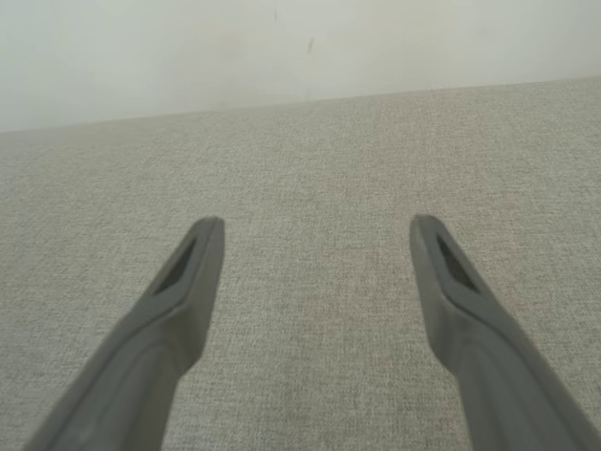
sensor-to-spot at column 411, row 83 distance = 49 cm
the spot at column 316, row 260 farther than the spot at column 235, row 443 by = 5 cm
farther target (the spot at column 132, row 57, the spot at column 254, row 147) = the spot at column 132, row 57
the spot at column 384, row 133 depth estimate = 29 cm
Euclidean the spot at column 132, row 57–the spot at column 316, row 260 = 42 cm
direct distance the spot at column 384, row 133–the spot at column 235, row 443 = 20 cm
